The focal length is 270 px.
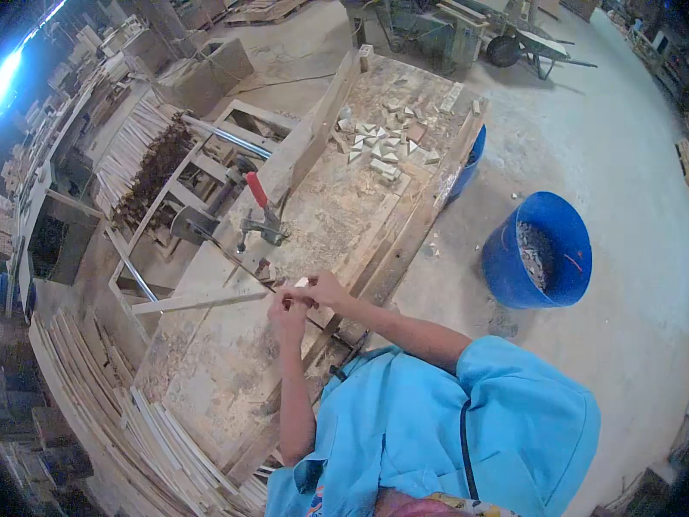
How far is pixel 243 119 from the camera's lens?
1272mm

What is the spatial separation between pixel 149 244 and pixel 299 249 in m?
1.689

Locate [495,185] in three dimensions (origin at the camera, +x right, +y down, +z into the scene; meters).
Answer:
(1.162, -0.549, 1.737)

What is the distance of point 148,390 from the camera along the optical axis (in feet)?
2.349

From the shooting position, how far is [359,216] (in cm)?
72.7

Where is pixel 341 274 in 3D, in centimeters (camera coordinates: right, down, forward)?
(-0.7, 3.9, 67.1)

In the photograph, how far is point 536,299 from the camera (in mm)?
1395

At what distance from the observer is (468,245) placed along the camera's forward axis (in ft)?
5.293

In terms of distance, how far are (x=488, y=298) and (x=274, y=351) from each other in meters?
1.394

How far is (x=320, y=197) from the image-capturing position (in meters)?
0.753

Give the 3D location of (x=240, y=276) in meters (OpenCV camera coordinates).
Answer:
(-0.305, 0.055, 0.733)

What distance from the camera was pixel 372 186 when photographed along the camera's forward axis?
0.744 m

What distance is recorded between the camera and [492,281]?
1470mm

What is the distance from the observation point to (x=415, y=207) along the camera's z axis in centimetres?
70.0

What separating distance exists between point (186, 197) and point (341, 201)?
0.784 m

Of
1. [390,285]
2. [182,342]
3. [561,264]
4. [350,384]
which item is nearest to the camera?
[350,384]

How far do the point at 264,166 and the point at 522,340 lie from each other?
5.893ft

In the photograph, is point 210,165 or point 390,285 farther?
point 210,165

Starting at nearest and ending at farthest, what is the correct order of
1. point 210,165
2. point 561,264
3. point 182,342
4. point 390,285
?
point 390,285 → point 182,342 → point 210,165 → point 561,264

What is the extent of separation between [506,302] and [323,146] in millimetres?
1426

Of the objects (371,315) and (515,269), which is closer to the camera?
(371,315)

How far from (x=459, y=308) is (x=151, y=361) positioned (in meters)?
1.645

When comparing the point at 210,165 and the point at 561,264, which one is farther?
the point at 561,264
